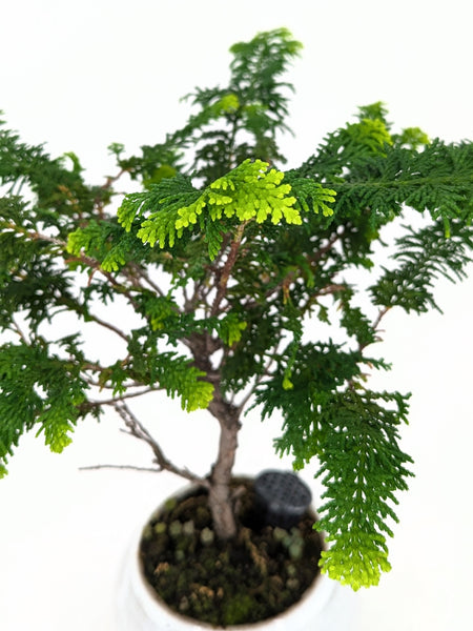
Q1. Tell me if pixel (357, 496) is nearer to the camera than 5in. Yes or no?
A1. no

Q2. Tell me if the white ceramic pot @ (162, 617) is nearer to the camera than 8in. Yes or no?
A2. no

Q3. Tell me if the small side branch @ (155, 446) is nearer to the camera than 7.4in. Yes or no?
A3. no

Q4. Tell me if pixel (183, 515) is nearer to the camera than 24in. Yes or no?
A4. yes

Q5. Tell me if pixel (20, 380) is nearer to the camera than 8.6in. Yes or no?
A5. no

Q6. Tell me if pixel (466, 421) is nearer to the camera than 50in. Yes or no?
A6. yes

